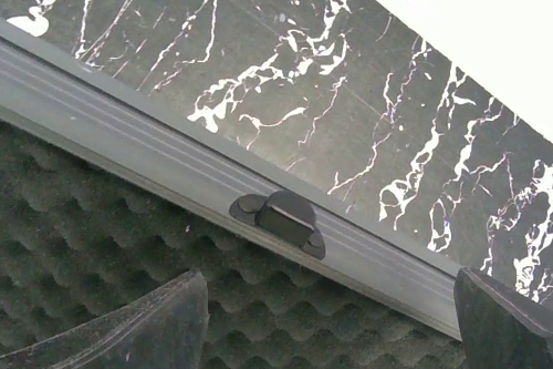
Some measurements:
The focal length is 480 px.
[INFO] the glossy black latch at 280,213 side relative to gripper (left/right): Left
